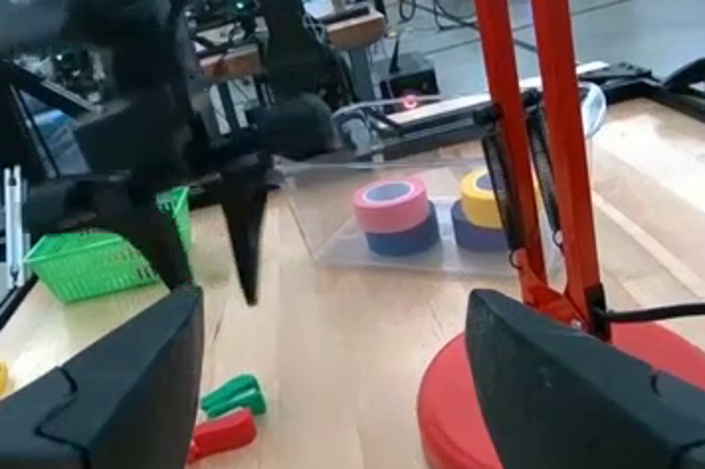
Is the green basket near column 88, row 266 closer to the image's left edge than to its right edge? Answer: yes
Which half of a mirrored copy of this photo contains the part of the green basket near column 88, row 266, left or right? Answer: right
